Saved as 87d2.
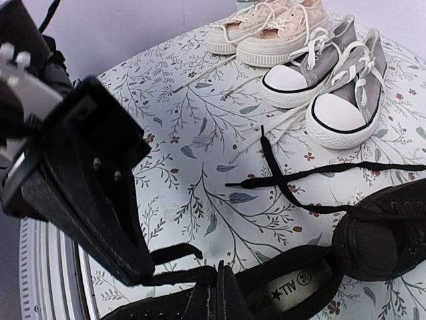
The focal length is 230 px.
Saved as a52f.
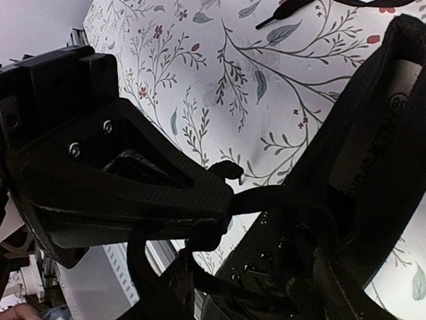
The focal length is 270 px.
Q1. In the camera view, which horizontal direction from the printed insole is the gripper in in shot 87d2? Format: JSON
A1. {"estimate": "left"}

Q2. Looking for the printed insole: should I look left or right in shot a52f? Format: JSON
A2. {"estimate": "right"}

